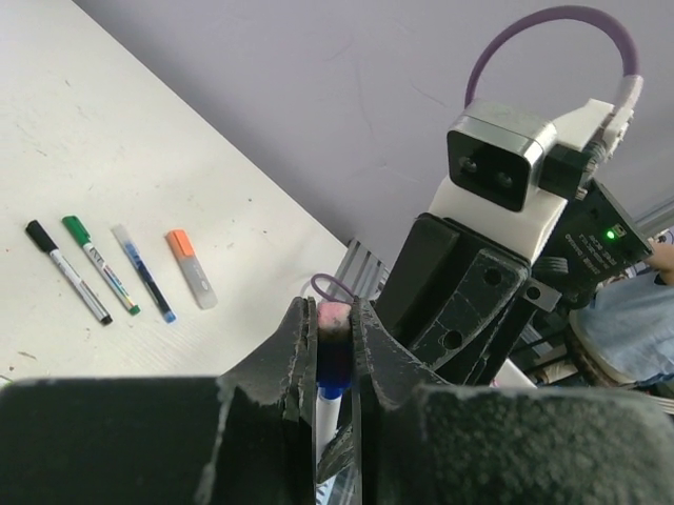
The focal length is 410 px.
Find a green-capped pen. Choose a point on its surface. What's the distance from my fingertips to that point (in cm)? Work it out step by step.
Where the fingertips would meet: at (337, 306), depth ≈ 14.9 cm
Green-capped pen: at (74, 225), depth ≈ 47.3 cm
Ahead = object depth − fingertip depth = 47.3 − 14.9 = 32.4 cm
Right of the fingertips ≈ -30.5 cm
Down from the fingertips ≈ -5.4 cm
Distance = √(ahead² + right² + down²) = √(32.4² + (-30.5)² + (-5.4)²) = 44.8 cm
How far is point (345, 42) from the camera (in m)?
0.635
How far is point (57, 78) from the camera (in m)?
0.586
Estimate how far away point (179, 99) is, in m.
0.733
